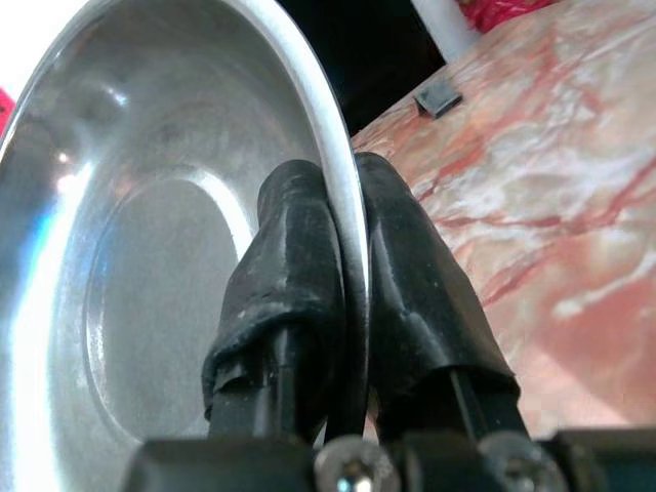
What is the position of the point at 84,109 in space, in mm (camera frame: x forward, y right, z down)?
(161, -97, -52)

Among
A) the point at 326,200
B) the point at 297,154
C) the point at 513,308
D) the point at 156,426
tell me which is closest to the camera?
the point at 326,200

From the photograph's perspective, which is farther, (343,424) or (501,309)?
(501,309)

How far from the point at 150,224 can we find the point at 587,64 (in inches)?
19.24

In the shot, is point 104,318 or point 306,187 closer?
point 306,187

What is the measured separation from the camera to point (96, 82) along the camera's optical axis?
0.504 ft

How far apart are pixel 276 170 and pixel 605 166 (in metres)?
0.32

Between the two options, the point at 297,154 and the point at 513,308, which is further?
the point at 513,308

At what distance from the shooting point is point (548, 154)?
367 mm

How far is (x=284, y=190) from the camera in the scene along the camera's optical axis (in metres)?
0.07

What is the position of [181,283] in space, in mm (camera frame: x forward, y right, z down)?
(133, -48, 14)

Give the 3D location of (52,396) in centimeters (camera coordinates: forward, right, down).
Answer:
(16.0, -10.9, 6.2)

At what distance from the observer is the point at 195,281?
129mm

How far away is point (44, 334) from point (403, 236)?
0.17 meters

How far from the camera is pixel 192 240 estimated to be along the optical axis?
0.13 meters

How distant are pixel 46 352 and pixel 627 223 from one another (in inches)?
12.88

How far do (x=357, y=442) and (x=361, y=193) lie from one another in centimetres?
3.7

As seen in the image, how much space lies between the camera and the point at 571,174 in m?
0.33

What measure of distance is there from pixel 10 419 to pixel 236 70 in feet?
0.52

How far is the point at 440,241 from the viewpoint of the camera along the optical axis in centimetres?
6.7

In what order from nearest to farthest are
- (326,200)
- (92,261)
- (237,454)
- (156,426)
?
1. (237,454)
2. (326,200)
3. (156,426)
4. (92,261)

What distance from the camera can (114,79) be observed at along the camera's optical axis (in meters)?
0.15

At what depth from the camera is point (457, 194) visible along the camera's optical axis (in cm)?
41.4
